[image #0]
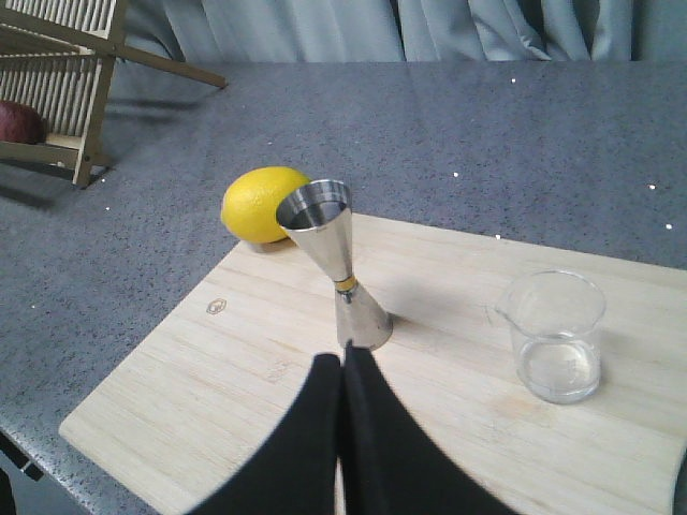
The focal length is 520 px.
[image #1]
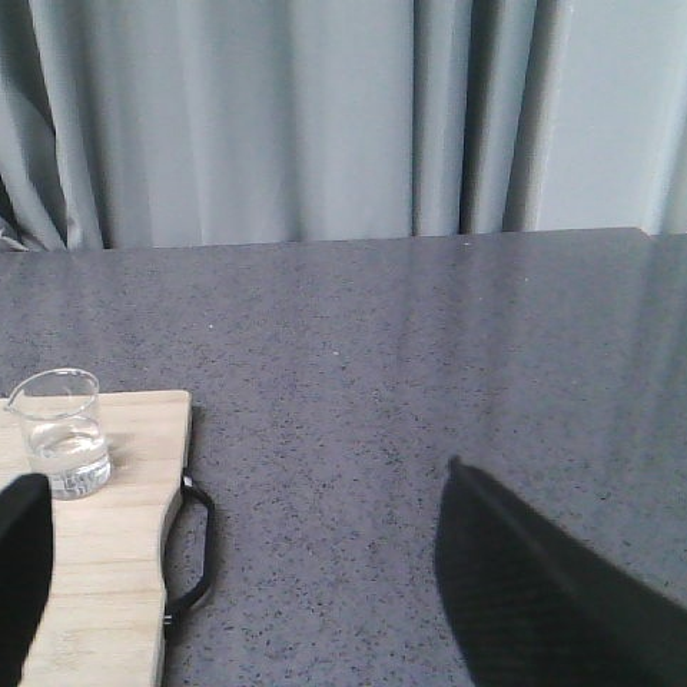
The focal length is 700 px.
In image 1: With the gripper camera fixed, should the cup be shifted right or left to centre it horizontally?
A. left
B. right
B

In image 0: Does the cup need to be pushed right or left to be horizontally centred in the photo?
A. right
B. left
B

